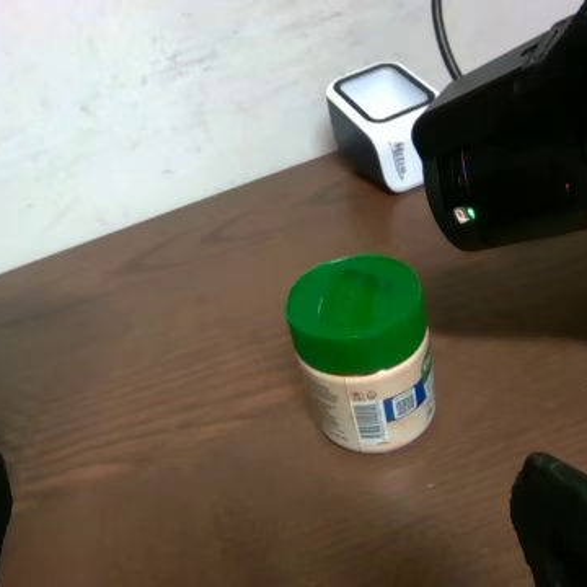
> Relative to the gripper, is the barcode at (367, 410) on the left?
no
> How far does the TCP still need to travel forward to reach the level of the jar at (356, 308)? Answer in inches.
~5.9 inches
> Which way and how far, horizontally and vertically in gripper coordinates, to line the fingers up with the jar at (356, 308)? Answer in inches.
right: 1.9 inches, down: 1.7 inches
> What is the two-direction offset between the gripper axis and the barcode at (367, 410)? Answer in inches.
right: 2.1 inches, down: 3.6 inches
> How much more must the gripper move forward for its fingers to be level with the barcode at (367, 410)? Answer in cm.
~13.4 centimeters
